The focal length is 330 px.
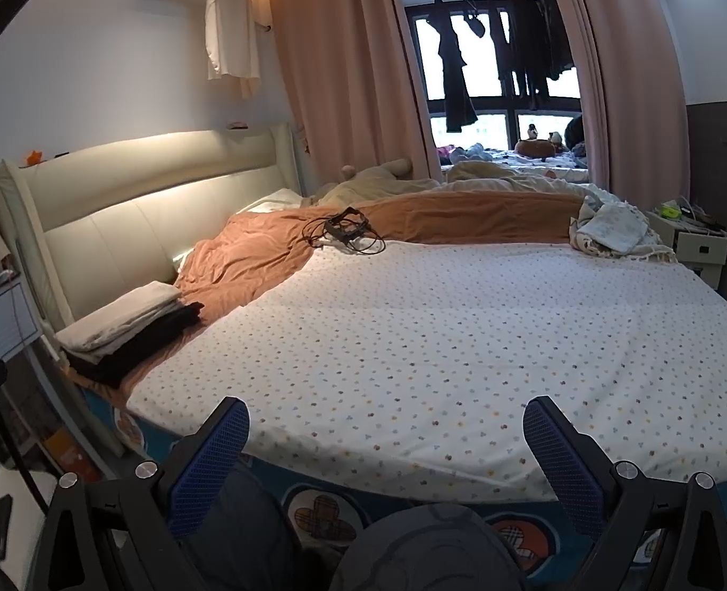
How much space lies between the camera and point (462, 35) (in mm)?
1851

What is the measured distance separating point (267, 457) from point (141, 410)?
280 millimetres

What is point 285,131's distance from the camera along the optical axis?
190.4 centimetres

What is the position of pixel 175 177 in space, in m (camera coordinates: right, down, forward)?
(-0.845, -0.530, 1.222)

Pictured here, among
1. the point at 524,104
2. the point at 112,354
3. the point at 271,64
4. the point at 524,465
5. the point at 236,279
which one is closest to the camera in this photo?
the point at 524,465

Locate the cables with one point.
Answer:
[346, 230]

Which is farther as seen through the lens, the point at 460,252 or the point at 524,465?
the point at 460,252

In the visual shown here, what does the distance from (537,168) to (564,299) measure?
1.361 meters

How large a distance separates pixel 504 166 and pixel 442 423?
1.255 meters

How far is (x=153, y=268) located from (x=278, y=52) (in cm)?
162.1

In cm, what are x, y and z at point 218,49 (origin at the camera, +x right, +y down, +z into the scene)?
(-76.4, -125.6, 119.6)

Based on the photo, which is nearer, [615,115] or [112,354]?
[112,354]

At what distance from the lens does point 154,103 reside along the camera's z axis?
110.5 cm

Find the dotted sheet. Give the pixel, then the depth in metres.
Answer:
(461,345), 0.454 metres

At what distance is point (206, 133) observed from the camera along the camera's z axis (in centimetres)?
138.4

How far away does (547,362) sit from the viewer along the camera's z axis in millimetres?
376

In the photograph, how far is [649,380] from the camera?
0.294 meters

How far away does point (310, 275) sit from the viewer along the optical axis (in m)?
0.878

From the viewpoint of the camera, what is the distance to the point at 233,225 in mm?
1331
